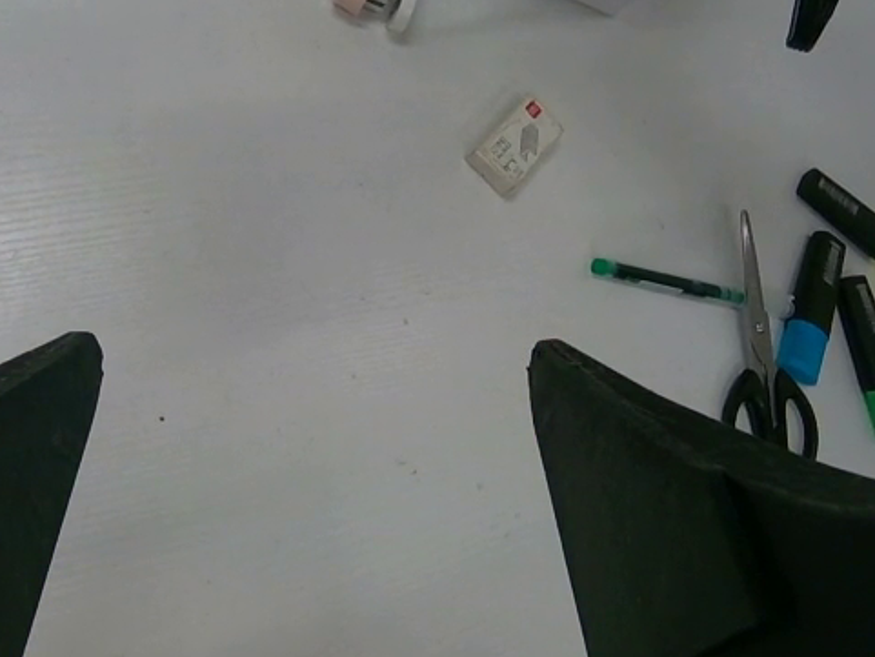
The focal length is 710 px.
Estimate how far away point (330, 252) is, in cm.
35.4
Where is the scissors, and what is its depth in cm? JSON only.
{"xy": [763, 390], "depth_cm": 40.8}
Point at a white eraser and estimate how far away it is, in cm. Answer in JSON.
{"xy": [522, 139], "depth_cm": 38.9}
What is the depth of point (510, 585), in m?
0.342
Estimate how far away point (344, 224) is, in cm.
36.1
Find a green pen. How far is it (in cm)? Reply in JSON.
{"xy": [604, 268], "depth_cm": 39.7}
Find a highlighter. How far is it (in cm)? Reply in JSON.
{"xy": [814, 295], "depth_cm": 43.2}
